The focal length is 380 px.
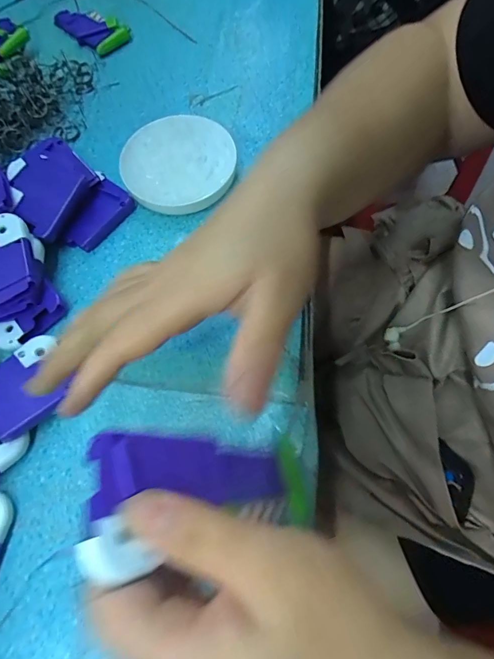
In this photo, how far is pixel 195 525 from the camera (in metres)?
0.138

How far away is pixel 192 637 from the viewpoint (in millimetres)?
121

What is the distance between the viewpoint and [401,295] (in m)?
0.392

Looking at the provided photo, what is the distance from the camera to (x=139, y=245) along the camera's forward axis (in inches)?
11.60

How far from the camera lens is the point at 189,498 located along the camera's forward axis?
0.145 m

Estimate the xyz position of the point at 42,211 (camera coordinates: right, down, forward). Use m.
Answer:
(-0.149, -0.086, 0.275)

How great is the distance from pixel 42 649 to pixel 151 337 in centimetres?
18.6

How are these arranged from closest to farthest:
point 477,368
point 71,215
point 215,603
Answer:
point 215,603, point 477,368, point 71,215

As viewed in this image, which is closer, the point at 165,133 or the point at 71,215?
the point at 71,215

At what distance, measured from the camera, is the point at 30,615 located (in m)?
0.213

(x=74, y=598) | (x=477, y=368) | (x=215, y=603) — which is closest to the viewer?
(x=215, y=603)

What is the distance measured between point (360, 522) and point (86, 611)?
9.45 inches

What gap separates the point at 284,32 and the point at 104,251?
293 millimetres

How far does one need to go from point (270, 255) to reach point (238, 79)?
28.2cm

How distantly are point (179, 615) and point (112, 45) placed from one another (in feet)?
1.515

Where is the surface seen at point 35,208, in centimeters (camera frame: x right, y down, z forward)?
(-15.4, -8.8, 27.5)

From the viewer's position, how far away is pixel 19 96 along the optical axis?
322mm

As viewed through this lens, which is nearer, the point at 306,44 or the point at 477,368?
the point at 477,368

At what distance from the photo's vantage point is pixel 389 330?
0.366m

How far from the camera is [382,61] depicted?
25.0cm

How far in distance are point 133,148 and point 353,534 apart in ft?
1.252

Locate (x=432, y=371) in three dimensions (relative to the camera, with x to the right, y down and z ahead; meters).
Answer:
(0.153, 0.034, 0.321)
